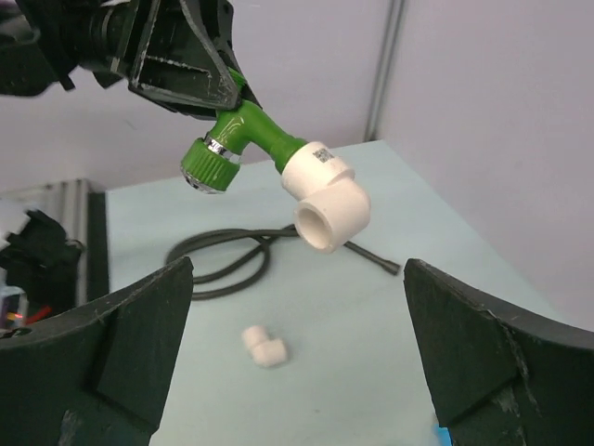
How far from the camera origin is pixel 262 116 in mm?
246

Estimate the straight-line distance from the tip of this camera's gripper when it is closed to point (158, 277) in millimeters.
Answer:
55

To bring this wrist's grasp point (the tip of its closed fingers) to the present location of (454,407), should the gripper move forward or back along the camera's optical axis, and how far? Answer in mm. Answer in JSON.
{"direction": "back", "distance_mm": 48}

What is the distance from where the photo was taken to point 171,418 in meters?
0.466

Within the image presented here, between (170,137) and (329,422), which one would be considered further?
(170,137)

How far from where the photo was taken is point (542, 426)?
0.068 m

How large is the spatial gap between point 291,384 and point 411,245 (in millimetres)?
356

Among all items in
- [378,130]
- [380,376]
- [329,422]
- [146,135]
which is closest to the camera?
[329,422]

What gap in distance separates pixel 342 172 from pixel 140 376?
15.0 cm

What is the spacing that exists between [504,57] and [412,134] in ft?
0.932

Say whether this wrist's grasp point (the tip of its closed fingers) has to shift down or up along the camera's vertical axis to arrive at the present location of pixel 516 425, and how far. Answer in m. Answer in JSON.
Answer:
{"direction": "down", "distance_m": 0.024}

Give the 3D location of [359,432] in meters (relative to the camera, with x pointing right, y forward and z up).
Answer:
(0.076, 0.466, -0.268)

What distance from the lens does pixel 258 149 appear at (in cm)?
90.6

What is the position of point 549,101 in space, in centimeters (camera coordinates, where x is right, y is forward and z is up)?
(38.1, 54.9, 18.9)

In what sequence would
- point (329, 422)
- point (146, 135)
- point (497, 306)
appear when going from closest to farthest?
point (497, 306), point (329, 422), point (146, 135)

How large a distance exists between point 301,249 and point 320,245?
1.564 ft

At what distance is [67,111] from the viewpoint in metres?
0.698

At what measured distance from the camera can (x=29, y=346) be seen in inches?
2.53

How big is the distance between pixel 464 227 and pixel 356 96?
0.424m

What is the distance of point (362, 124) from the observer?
0.991 meters

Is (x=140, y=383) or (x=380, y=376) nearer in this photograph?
(x=140, y=383)

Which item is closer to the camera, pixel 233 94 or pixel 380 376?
pixel 233 94

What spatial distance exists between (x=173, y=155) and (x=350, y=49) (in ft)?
1.569

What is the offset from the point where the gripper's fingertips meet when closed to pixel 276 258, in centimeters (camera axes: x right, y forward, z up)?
(-4.5, 51.8, -4.4)

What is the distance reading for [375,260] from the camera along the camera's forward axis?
662 mm

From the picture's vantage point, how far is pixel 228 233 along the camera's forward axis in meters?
0.681

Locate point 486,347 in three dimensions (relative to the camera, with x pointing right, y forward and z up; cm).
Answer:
(4.3, 8.4, -2.9)
